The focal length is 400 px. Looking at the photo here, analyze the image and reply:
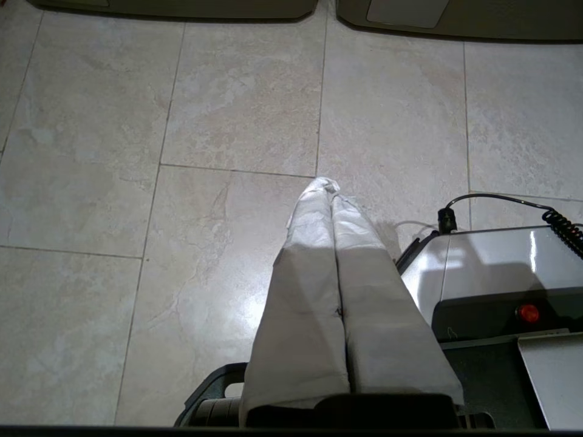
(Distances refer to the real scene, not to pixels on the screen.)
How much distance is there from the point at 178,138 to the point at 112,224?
237 mm

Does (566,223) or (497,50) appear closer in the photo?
(566,223)

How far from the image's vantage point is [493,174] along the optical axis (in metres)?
0.88

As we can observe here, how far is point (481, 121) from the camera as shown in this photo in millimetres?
909

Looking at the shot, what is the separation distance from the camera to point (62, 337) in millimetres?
770

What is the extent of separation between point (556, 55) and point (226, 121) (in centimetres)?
82.2

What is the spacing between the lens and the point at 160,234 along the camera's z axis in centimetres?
82.7

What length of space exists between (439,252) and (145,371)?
1.930ft

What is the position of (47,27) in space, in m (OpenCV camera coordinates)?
(-0.587, -0.461, 0.943)

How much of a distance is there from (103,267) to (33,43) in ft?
1.89

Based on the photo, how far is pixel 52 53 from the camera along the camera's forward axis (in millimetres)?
925

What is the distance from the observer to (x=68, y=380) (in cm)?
74.9

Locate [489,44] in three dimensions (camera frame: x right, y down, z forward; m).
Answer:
(0.487, -0.431, 0.966)

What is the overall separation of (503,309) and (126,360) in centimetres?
67.5

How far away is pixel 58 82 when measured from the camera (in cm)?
90.6

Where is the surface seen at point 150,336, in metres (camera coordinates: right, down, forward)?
(-0.280, 0.234, 0.773)

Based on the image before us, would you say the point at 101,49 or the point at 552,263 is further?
the point at 101,49

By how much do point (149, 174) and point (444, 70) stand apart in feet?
2.40

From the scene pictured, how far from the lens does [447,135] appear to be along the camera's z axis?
89.8 centimetres

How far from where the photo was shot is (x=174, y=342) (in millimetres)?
771

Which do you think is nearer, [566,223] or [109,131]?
[566,223]
